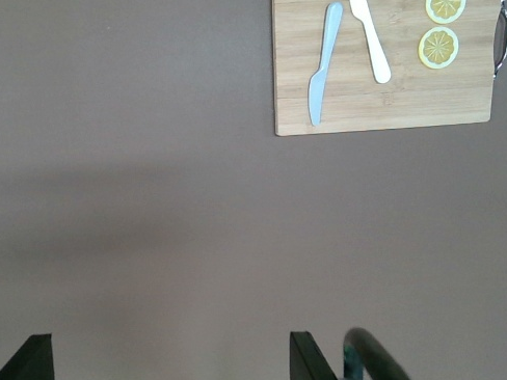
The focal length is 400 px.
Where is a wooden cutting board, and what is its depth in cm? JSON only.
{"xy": [422, 97], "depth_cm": 60.9}
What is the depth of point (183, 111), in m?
0.61
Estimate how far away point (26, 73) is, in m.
0.59
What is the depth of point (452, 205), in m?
0.66
